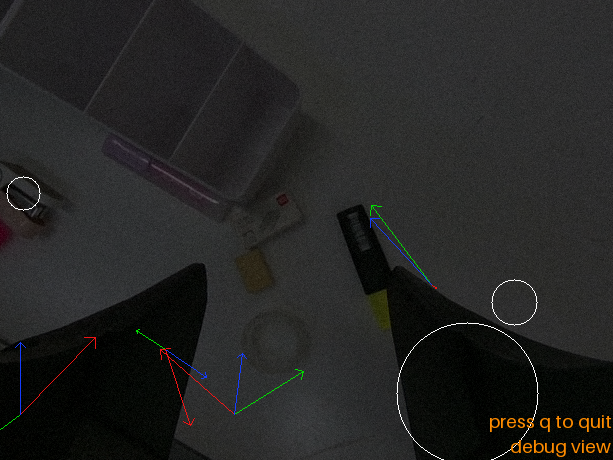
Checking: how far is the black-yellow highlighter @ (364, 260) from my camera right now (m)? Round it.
0.34 m.
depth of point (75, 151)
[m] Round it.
0.35 m.
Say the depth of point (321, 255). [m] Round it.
0.35 m.
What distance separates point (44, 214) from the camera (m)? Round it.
0.35 m.
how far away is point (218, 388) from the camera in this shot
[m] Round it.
0.35 m.
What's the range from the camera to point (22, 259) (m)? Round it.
0.35 m.
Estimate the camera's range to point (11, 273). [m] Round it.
0.35 m.
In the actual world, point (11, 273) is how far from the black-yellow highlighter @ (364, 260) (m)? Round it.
0.30 m.
